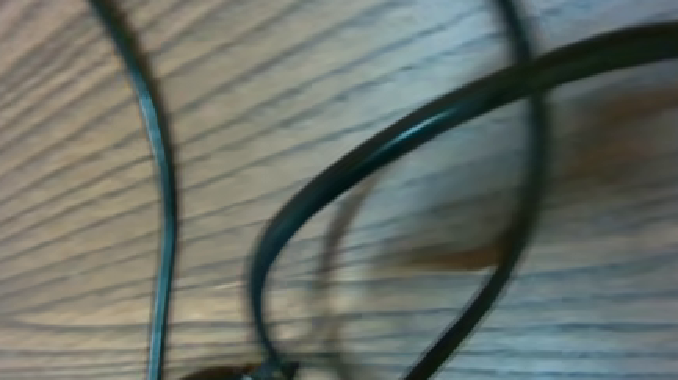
| point (x=659, y=130) camera range | 11 cm |
| distance from camera to point (x=398, y=68) | 13 cm |
| point (x=345, y=227) range from camera | 14 cm |
| point (x=609, y=301) camera distance | 12 cm |
| point (x=390, y=47) to point (x=257, y=149) straight line | 5 cm |
| point (x=257, y=149) range from camera | 14 cm |
| how much farther point (x=190, y=236) is than point (x=390, y=47) | 3 cm |
